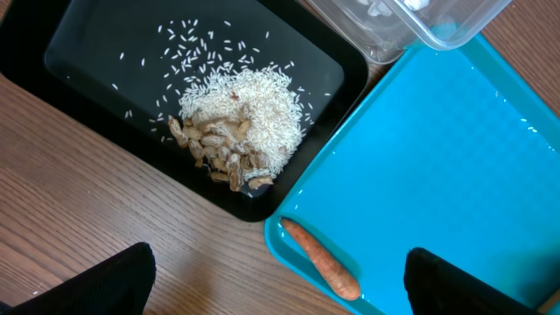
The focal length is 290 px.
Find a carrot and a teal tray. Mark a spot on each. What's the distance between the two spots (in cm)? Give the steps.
Carrot: pixel (341, 280), depth: about 30.6 cm
Teal tray: pixel (432, 175), depth: about 31.4 cm
Difference across the image: about 15.3 cm
Depth difference = 31.4 - 30.6 = 0.8 cm
Distance = sqrt(difference across the image^2 + depth difference^2) = sqrt(15.3^2 + 0.8^2) = 15.3 cm
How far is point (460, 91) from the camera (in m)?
0.295
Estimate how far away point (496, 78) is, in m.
0.290
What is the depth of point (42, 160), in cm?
28.5
